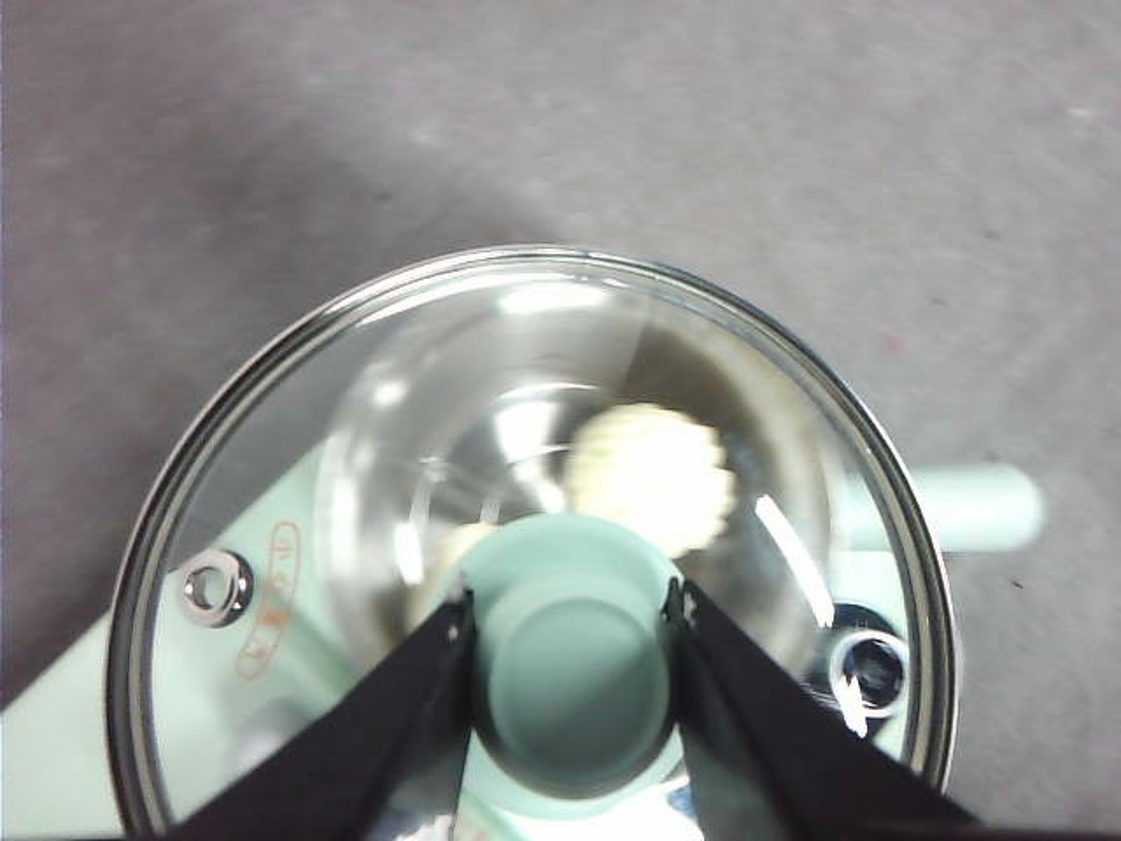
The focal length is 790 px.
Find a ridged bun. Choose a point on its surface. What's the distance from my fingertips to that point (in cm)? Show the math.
Where the fingertips would meet: pixel (580, 612), depth ~ 12.3 cm
Ridged bun: pixel (652, 468), depth ~ 18.4 cm
Ahead = object depth - fingertip depth = 18.4 - 12.3 = 6.1 cm
Right of the fingertips ~ 1.7 cm
Down from the fingertips ~ -1.9 cm
Straight-line distance = sqrt(ahead**2 + right**2 + down**2) = sqrt(6.1**2 + 1.7**2 + (-1.9)**2) = 6.6 cm
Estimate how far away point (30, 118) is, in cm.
38.5
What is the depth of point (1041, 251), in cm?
43.8
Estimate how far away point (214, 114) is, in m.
0.396
